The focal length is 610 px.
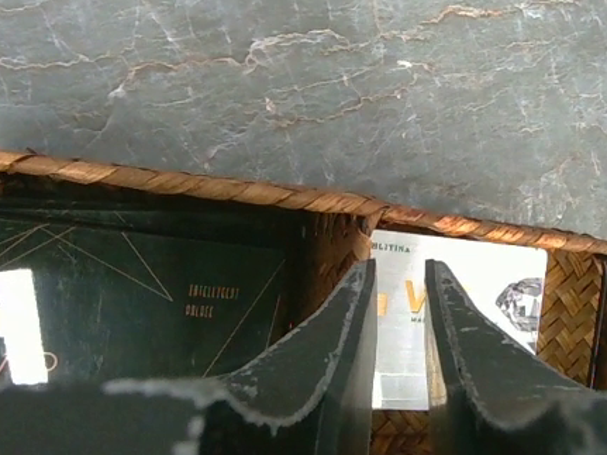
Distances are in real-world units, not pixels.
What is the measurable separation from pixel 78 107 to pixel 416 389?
158mm

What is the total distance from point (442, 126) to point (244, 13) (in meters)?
0.092

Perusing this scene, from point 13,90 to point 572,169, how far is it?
8.96 inches

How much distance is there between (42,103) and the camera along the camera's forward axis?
0.221 m

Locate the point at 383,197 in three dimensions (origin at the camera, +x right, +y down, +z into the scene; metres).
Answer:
(0.034, -0.012, 0.250)

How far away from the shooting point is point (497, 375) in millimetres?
77

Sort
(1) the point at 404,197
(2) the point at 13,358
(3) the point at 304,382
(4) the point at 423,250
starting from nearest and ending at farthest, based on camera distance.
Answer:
(3) the point at 304,382, (2) the point at 13,358, (4) the point at 423,250, (1) the point at 404,197

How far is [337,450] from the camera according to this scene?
0.067m

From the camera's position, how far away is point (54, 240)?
0.609 feet

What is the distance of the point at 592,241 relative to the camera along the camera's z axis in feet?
0.621

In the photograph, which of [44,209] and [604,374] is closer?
[44,209]

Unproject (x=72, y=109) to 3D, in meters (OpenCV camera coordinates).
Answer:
(-0.077, -0.041, 0.223)

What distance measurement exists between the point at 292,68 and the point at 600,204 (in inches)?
6.29

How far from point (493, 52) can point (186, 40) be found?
0.129 m

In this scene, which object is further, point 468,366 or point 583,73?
point 583,73

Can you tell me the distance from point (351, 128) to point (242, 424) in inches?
8.33

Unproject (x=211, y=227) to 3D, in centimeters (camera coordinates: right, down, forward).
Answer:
(-2.8, 0.0, 20.0)

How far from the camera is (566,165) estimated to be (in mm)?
269

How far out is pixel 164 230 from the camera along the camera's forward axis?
0.196 metres

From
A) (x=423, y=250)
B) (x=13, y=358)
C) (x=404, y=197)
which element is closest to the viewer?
(x=13, y=358)

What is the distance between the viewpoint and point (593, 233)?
0.275m

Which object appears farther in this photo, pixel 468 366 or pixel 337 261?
pixel 337 261

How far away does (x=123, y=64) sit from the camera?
22.5 cm
